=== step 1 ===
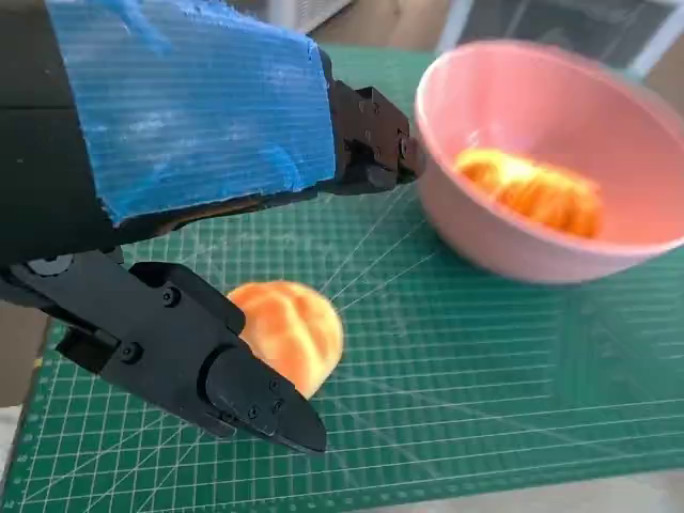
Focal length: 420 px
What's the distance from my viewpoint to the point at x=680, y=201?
approximately 10.3 inches

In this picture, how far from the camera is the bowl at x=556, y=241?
approximately 8.3 inches

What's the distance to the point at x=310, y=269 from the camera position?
approximately 11.3 inches

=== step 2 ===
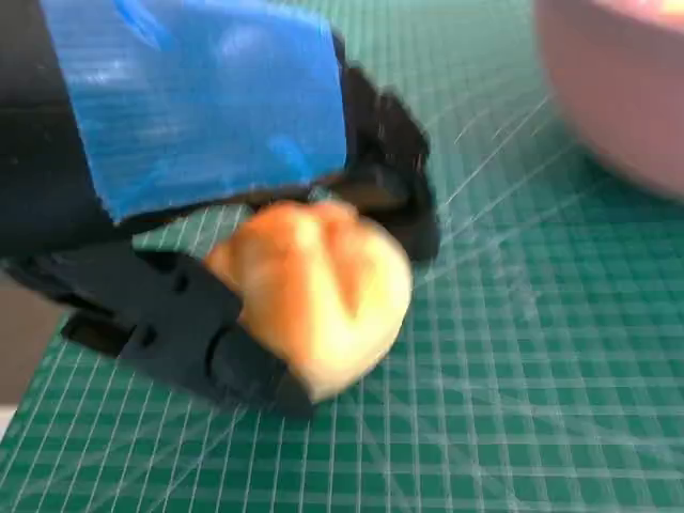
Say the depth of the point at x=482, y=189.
approximately 7.9 inches

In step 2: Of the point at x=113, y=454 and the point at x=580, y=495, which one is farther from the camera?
the point at x=113, y=454

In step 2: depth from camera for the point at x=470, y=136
approximately 8.8 inches

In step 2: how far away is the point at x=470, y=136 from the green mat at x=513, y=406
approximately 5.6 inches

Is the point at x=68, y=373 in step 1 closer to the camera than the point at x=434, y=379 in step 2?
nope

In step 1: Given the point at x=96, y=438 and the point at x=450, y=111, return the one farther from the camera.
the point at x=450, y=111

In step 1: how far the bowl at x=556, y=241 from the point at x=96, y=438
approximately 10.1 inches

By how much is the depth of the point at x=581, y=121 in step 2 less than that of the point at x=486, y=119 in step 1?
7.5 inches

